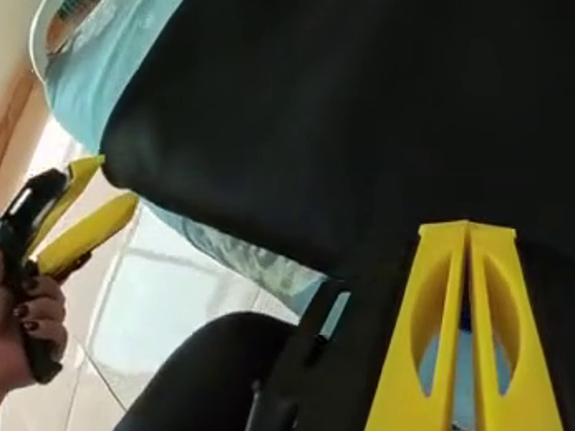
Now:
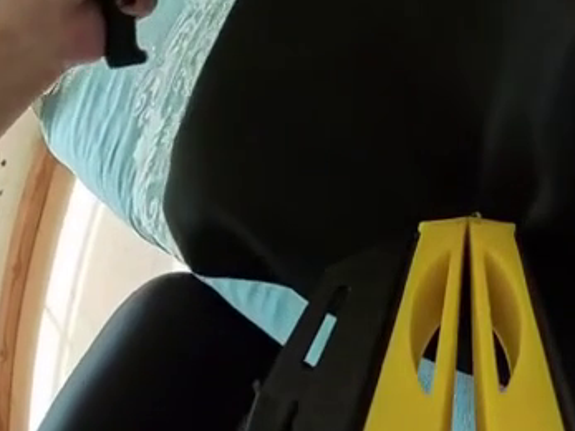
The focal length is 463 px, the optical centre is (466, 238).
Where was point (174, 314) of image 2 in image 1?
[256, 345]
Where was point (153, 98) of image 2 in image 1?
hidden
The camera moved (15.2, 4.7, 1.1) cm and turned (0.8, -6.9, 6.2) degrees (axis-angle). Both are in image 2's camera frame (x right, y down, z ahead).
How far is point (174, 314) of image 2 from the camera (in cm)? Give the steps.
In image 1: (256, 345)
Lens distortion: too large to triangulate
Estimated depth ≈ 39.6 cm
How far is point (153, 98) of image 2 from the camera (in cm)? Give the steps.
In image 1: hidden, so can't triangulate
Estimated depth ≈ 49.6 cm
